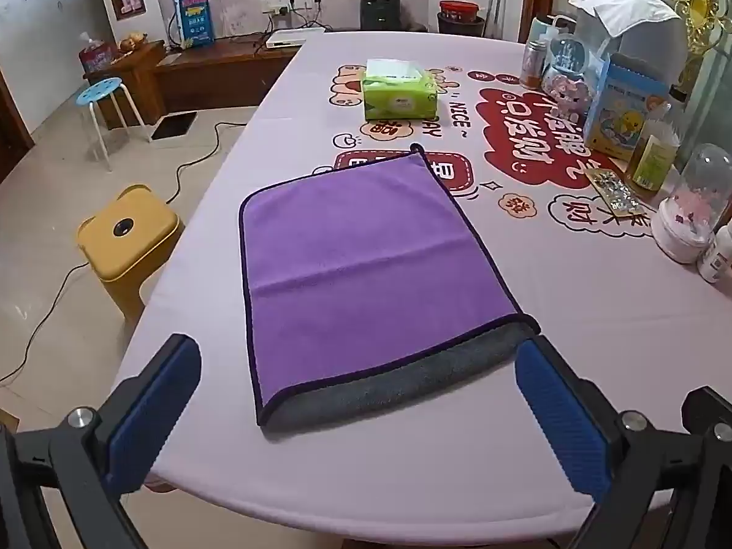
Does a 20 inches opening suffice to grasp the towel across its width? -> Yes
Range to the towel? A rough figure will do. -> 18 inches
